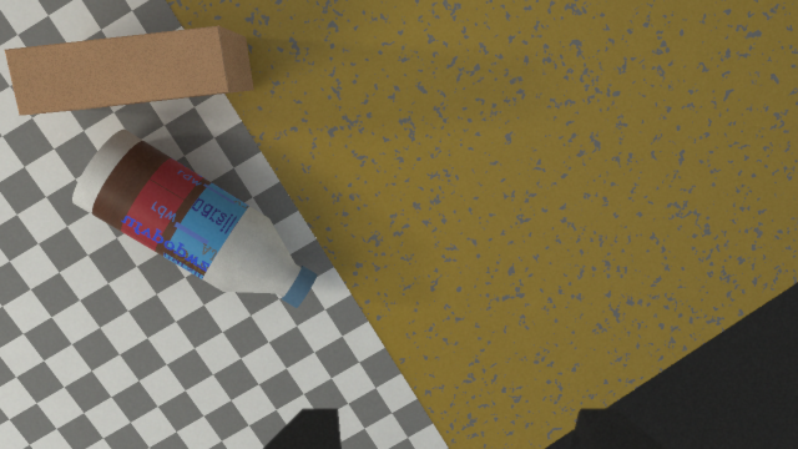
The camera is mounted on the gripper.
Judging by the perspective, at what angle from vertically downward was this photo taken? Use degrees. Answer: Approximately 12 degrees.
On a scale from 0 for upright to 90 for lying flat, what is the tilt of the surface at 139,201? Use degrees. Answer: Approximately 85 degrees.
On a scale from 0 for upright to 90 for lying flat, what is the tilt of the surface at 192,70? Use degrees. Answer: Approximately 90 degrees.
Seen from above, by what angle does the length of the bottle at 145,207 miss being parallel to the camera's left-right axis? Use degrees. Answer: Approximately 34 degrees.
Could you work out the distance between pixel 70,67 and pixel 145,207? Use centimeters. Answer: Approximately 10 centimetres.
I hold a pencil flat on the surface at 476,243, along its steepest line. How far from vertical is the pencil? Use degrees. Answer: Approximately 90 degrees.
